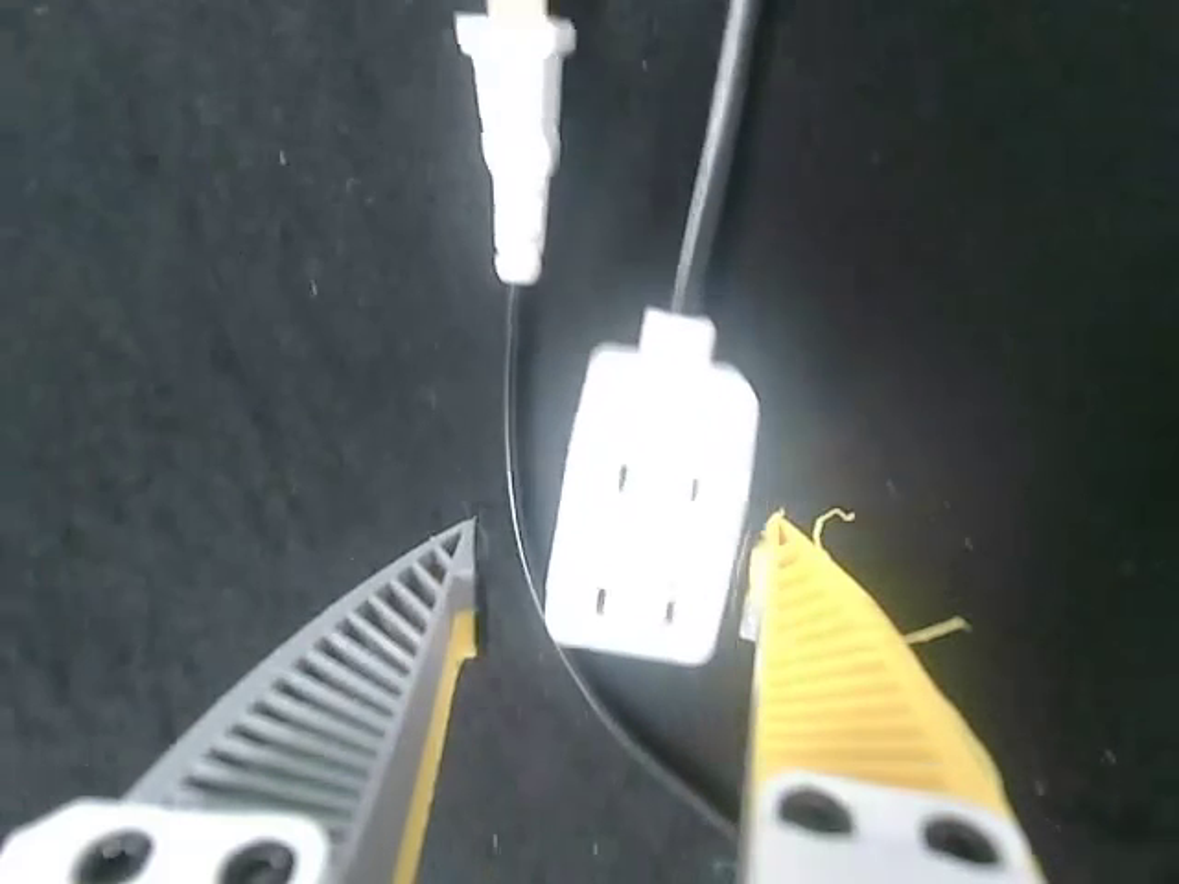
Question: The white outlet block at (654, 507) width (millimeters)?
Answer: I'd put it at 29 mm.

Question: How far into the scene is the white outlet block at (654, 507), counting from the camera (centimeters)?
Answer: Somewhere near 13.0 cm.

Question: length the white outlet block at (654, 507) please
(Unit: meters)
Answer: Around 0.056 m, longest side.

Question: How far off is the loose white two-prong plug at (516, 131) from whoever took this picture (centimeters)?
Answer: Somewhere near 12.1 cm.

